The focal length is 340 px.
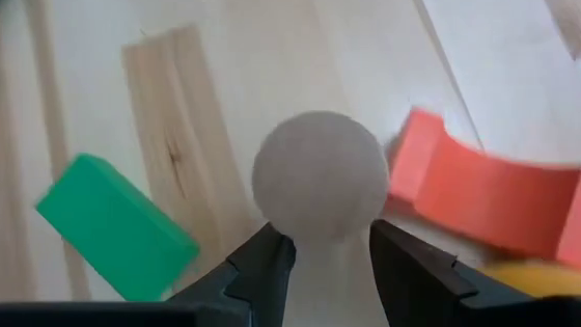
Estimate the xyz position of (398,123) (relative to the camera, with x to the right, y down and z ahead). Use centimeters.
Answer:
(4.3, -1.6, 13.2)

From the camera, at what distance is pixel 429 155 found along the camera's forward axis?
100mm

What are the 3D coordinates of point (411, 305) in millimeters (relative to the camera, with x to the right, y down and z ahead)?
(27, 32, 74)

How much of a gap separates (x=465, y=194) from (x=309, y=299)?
2.64 inches

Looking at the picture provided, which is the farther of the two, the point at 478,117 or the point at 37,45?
the point at 37,45

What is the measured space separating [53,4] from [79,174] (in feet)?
0.32

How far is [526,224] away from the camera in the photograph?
3.96 inches

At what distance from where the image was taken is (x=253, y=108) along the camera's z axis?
0.14 metres

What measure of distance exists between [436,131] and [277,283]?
2.54 inches

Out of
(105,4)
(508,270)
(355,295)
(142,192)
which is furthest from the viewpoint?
(105,4)

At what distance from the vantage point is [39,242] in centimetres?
14.8

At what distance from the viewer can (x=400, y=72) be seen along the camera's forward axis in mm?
136

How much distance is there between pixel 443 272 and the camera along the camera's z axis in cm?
6.7

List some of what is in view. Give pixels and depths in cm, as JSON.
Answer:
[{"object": "red arch", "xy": [500, 197], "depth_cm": 10.8}, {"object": "tan cylinder", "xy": [319, 178], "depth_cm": 7.3}, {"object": "green block", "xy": [112, 226], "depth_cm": 12.7}]

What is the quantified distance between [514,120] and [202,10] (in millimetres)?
139

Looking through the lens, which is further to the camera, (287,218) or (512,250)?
(512,250)

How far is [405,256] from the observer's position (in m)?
0.08

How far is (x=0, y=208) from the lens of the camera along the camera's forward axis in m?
0.15
